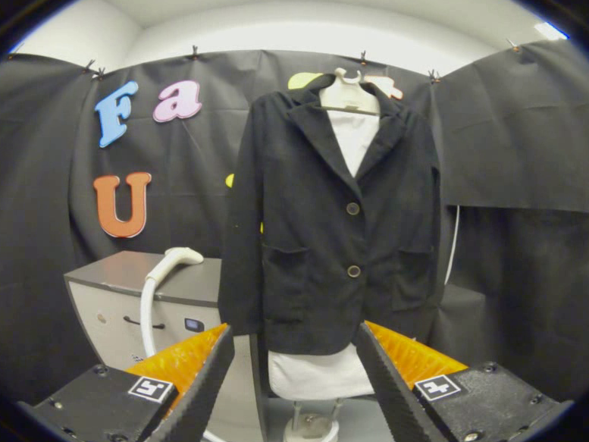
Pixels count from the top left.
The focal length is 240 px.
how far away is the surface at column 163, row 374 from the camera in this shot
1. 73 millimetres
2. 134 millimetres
1
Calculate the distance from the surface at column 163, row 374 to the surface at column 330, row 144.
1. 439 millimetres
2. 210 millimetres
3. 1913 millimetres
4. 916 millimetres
1
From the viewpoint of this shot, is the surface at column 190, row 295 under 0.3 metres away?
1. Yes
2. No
2
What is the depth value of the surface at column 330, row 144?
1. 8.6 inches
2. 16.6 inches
2
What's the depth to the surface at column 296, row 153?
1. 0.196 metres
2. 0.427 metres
2
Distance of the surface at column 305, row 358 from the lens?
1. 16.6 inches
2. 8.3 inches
1
